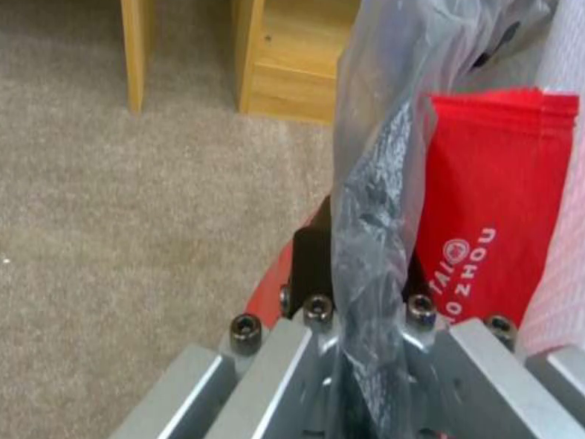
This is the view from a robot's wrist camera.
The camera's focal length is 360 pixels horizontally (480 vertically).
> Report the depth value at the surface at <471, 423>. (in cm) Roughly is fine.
7cm.
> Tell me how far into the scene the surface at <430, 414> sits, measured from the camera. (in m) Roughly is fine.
0.09m.
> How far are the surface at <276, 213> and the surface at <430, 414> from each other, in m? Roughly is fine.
0.54m.
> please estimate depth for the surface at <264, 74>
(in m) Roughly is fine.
0.67m.
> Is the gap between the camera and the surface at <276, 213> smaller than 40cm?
No.
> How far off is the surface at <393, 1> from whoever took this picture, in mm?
110mm.
